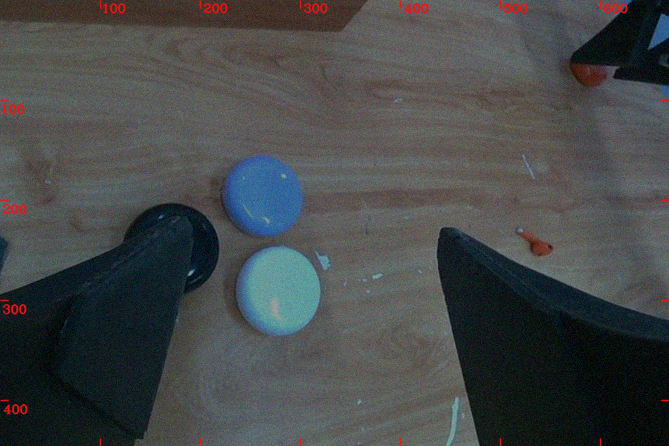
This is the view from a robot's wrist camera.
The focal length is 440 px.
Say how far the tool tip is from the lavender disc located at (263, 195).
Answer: 115 millimetres
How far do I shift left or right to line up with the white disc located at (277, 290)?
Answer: left 20 millimetres
